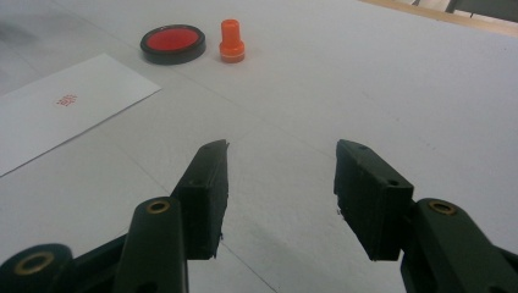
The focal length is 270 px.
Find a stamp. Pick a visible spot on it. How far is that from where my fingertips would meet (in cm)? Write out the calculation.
Where the fingertips would meet: at (279, 161), depth ≈ 11.2 cm
Stamp: at (230, 42), depth ≈ 26.5 cm
Ahead = object depth - fingertip depth = 26.5 - 11.2 = 15.3 cm
Right of the fingertips ≈ -3.7 cm
Down from the fingertips ≈ -11.1 cm
Distance = √(ahead² + right² + down²) = √(15.3² + (-3.7)² + (-11.1)²) = 19.3 cm
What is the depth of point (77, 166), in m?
0.183
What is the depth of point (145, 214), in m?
0.064
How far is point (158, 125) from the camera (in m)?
0.212
